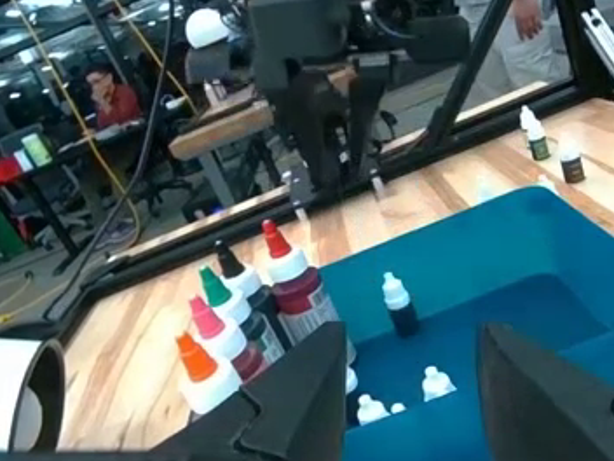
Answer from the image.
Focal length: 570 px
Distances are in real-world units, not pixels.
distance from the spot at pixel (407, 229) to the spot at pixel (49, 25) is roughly 3.639 m
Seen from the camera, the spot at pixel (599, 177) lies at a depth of 0.510 m.
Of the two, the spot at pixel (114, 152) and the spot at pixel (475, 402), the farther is the spot at pixel (114, 152).
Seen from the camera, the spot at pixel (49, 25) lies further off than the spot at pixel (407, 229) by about 3.007 m.
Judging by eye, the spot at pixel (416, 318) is 0.418 m from the camera.
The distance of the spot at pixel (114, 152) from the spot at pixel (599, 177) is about 3.495 m.
